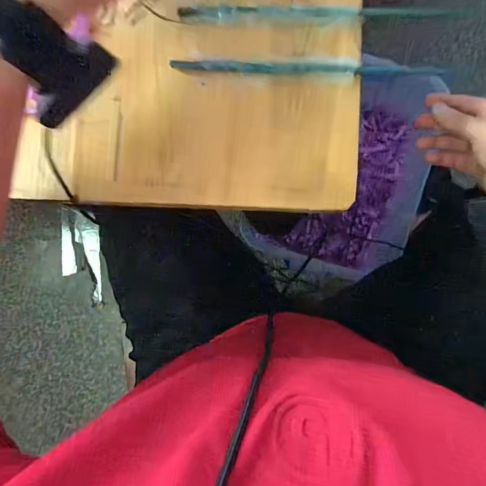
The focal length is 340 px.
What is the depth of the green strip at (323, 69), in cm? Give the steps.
Edges: (169, 66), (443, 71)
True size ≈ 22.5 cm
Size in the image = √((443 − 169)² + (71 − 66)²) = 274 px
Depth = focal length × true size ÷ size in the image = 340 × 22.5 ÷ 274 = 27.9 cm
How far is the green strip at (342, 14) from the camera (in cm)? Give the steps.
Edges: (177, 14), (471, 10)
True size ≈ 24.2 cm
Size in the image = √((471 − 177)² + (14 − 10)²) = 294 px
Depth = focal length × true size ÷ size in the image = 340 × 24.2 ÷ 294 = 28.0 cm
